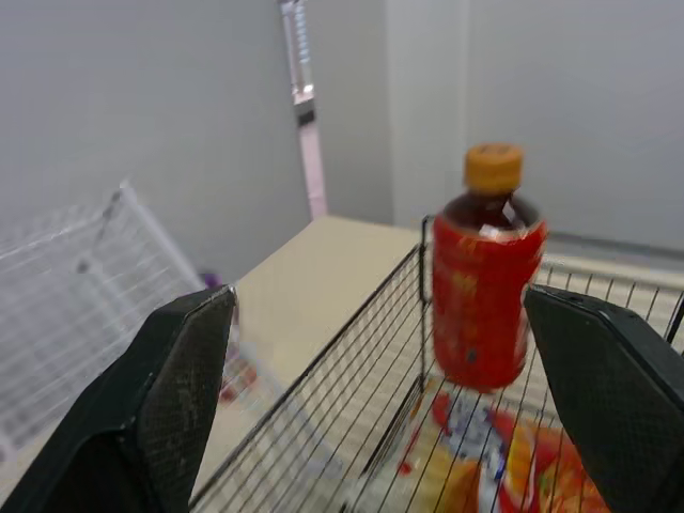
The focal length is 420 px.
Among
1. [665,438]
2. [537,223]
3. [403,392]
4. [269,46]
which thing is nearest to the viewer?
[665,438]

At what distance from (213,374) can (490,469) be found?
0.282 m

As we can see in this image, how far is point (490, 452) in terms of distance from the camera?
12.22 inches

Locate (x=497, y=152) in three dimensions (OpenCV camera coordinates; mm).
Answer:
(77, -53, 211)

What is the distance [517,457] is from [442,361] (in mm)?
120

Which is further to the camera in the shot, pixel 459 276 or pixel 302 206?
pixel 302 206

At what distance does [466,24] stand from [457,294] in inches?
34.16

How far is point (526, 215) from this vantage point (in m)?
0.210

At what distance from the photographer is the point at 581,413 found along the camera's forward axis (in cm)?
7.8

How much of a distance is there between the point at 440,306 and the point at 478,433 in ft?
0.504

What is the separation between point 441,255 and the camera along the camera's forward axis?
0.724 feet

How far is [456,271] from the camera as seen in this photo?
214 mm

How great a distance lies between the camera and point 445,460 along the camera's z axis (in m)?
0.315

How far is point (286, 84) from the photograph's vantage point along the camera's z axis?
84.9cm

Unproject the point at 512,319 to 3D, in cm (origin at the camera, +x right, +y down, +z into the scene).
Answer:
(8.8, 3.2, 21.9)

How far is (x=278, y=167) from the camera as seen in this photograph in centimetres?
87.4

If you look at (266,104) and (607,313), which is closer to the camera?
(607,313)

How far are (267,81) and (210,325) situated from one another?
2.684ft

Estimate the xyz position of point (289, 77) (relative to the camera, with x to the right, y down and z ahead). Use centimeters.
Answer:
(-11.1, -36.4, 84.7)

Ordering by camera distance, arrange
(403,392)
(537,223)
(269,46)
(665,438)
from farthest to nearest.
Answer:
(269,46), (403,392), (537,223), (665,438)

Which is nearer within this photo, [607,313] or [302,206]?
[607,313]

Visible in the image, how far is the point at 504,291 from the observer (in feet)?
0.685
